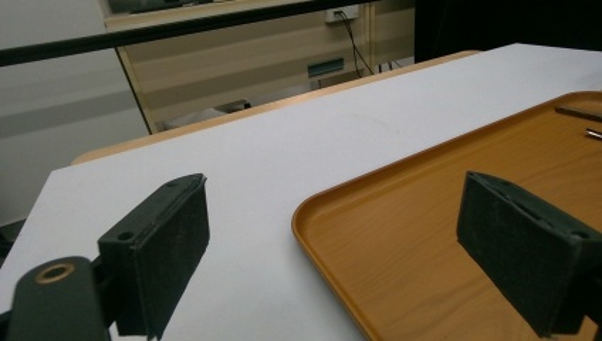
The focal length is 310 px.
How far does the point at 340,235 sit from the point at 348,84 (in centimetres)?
41.0

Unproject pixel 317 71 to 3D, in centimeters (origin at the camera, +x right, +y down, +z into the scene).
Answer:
(8.4, -49.7, 156.2)

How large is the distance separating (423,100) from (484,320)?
320 millimetres

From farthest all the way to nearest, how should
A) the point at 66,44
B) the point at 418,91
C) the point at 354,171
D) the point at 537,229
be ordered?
the point at 66,44 > the point at 418,91 > the point at 354,171 > the point at 537,229

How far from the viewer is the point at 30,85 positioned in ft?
3.54

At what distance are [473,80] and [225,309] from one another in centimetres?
46.0

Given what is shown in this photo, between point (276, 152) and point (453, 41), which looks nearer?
point (276, 152)

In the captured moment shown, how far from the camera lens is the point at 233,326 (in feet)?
0.54

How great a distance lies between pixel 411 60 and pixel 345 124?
1589 millimetres

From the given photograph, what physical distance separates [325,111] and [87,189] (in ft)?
0.95

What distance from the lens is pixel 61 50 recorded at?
853 millimetres

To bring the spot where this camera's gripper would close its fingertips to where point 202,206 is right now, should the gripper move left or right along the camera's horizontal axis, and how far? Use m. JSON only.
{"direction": "left", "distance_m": 0.040}

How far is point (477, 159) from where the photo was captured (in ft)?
0.87

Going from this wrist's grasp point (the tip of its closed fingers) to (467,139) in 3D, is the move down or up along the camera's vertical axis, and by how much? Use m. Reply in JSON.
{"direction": "up", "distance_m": 0.034}

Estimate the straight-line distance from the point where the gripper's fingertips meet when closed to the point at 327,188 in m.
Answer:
0.15

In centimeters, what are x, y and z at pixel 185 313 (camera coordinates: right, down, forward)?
(-6.6, 8.2, 17.4)

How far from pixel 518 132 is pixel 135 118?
4.383 feet

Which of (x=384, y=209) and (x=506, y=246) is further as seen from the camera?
(x=384, y=209)

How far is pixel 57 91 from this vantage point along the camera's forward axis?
1.12 meters

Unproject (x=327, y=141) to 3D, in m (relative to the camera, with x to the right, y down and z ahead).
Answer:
(0.029, -0.031, 0.338)

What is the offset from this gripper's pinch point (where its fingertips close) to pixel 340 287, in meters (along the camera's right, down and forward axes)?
(0.012, 0.060, 0.061)

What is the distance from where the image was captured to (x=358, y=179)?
0.805 ft

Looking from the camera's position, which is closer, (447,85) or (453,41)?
(447,85)

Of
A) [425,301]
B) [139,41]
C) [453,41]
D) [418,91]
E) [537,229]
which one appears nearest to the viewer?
[537,229]

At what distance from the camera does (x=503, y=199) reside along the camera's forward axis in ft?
0.25

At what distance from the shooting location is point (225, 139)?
37.7cm

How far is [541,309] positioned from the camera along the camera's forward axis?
6.6 centimetres
